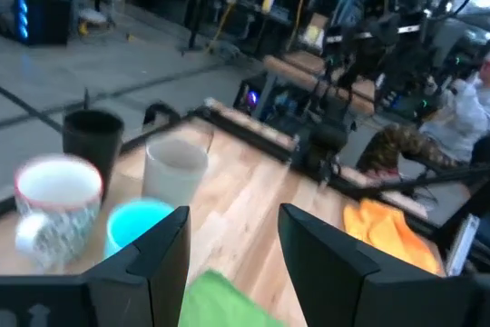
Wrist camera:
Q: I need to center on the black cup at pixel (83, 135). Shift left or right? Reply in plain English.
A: To grasp the black cup at pixel (83, 135), the jaws have to slide left.
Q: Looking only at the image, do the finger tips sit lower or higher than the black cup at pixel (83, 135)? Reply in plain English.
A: In the image, the finger tips appear lower than the black cup at pixel (83, 135).
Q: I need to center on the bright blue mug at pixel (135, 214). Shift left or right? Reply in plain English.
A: To grasp the bright blue mug at pixel (135, 214), the jaws have to slide left.
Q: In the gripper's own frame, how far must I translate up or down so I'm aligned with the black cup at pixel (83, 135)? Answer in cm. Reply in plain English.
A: For the arm to point straight at the black cup at pixel (83, 135), its up/down shift in the gripper's frame is 3.0 cm down.
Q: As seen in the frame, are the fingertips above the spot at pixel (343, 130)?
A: No.
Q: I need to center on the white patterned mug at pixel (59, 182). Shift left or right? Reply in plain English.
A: To grasp the white patterned mug at pixel (59, 182), the jaws have to slide left.
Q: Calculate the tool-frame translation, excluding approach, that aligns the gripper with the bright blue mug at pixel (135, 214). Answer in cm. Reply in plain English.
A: In the end effector's frame, pointing the fingers straight at the bright blue mug at pixel (135, 214) calls for a shift of 9.2 cm left and 11.2 cm down.
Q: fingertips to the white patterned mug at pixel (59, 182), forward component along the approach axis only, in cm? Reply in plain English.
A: Along where the gripper points, the separation between its tips and the white patterned mug at pixel (59, 182) is 19.7 cm.
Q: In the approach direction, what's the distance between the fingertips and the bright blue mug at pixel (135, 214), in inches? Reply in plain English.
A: The remaining forward travel before the fingers are even with the bright blue mug at pixel (135, 214) is 7.9 in.
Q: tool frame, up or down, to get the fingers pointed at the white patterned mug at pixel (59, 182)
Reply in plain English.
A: For pointing at the white patterned mug at pixel (59, 182), the required vertical shift in the gripper frame is down.
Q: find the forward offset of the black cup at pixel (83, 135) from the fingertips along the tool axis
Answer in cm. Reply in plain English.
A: The remaining forward travel before the fingers are even with the black cup at pixel (83, 135) is 24.4 cm.
